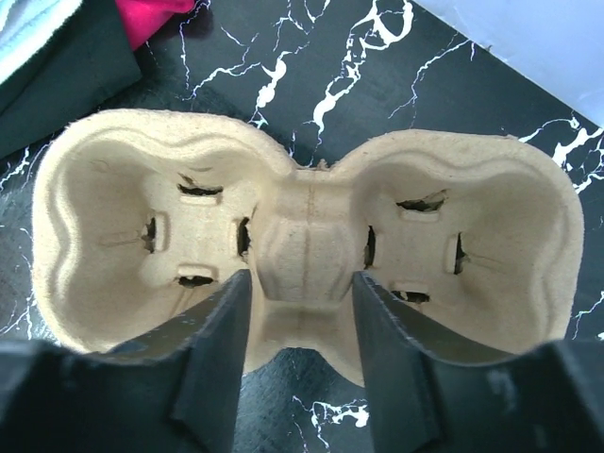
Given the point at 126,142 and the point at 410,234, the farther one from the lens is the point at 410,234.
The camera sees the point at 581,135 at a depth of 8.5 inches.
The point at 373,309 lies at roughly 4.1 inches from the camera.
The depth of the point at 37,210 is 5.4 inches.
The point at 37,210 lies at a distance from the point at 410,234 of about 6.2 inches.
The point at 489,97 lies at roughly 8.4 inches from the camera.
